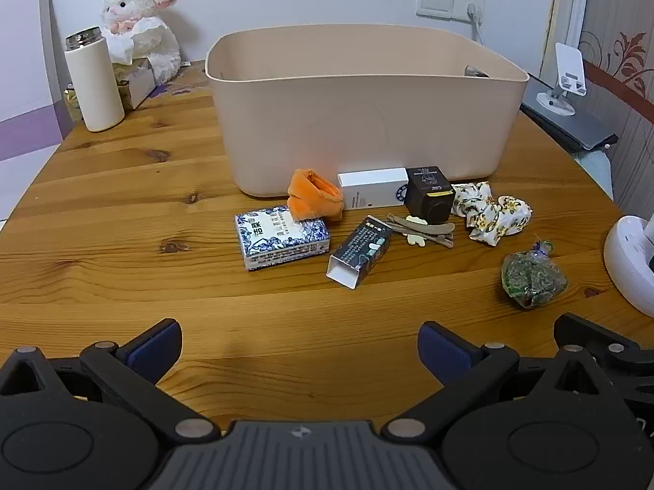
Input: If arms enter from the left and right edges of the photo and the nearer arm always does the grasp, should the left arm take the black cube box at [428, 194]?
Output: No.
Input: Which way should the camera pan to push the black cube box at [428, 194] out of the frame as quickly as possible: left or right?
Output: Left.
